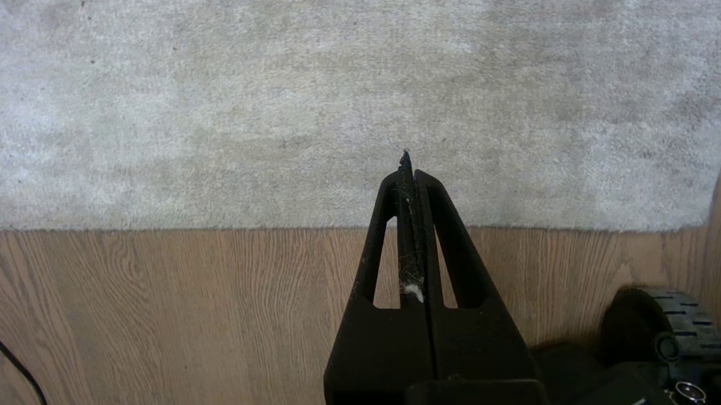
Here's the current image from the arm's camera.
Question: Could you estimate how far the point at 451,145 is from the camera?
a) 103.9 cm
b) 32.3 cm
c) 70.4 cm
d) 47.7 cm
Answer: d) 47.7 cm

Question: Who's closer to the camera, the point at 11,41 or the point at 252,384?
a) the point at 252,384
b) the point at 11,41
Answer: b) the point at 11,41

Question: Give the 3D distance separating the point at 252,384 and the point at 11,41.
a) 30.9 cm
b) 54.1 cm
Answer: b) 54.1 cm

Question: The point at 701,238 vs the point at 708,357: is the first one nearer the camera?
a) Yes
b) No
Answer: b) No

Question: From the camera, how far is the point at 255,63?
a) 67.5 cm
b) 98.0 cm
c) 32.0 cm
d) 46.5 cm
Answer: d) 46.5 cm

Question: The point at 209,283 is how far from the camera?
a) 27.1 cm
b) 57.8 cm
c) 6.0 cm
d) 12.7 cm
Answer: b) 57.8 cm

Question: what's the real distance the point at 255,63 to the point at 701,238
a) 102.2 cm
b) 174.9 cm
c) 59.7 cm
Answer: c) 59.7 cm

